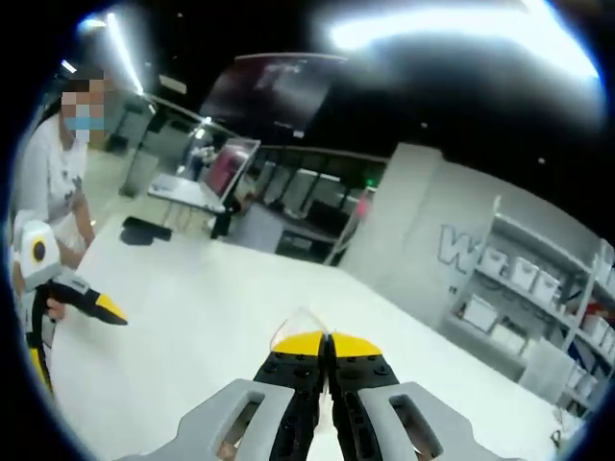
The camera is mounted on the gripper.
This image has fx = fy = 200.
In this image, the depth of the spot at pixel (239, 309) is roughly 0.4m.
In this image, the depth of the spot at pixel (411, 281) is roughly 2.5m.
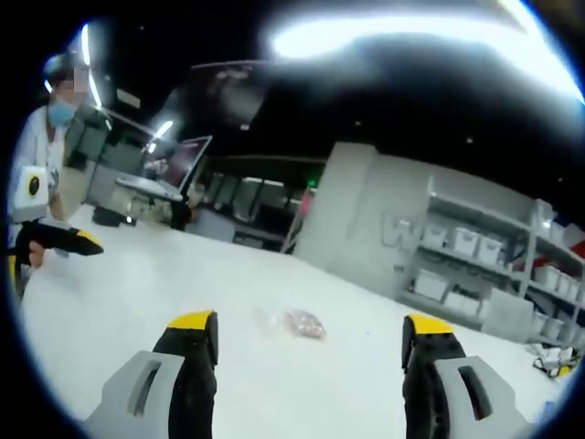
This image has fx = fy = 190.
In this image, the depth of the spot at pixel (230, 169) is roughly 4.8m.
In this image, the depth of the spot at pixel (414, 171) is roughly 2.6m.
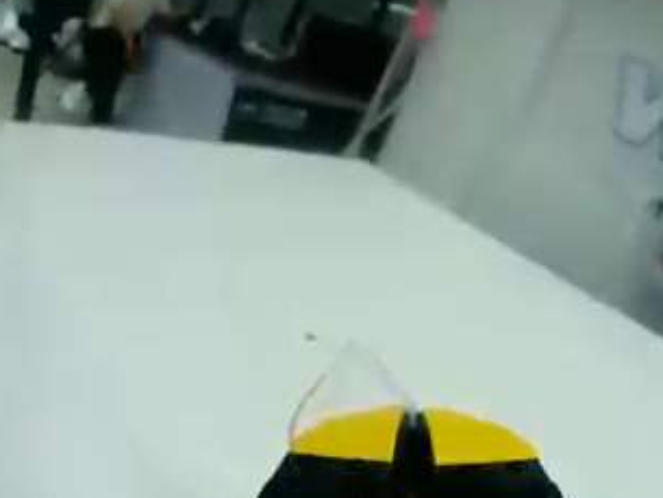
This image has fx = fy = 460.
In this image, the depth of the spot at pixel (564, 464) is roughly 0.3m.
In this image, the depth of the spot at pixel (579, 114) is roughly 2.2m.
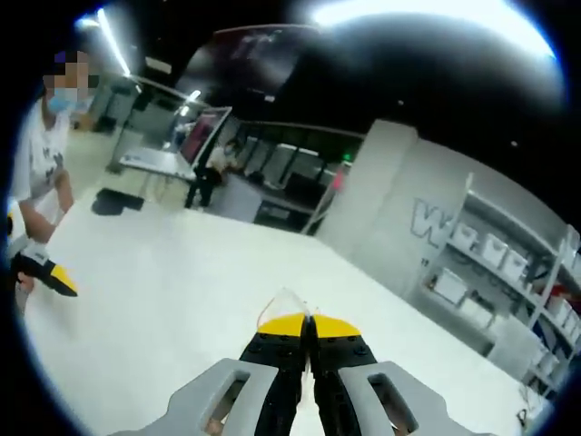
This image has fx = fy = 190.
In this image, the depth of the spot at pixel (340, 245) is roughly 2.8m.
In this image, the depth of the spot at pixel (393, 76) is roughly 1.6m.
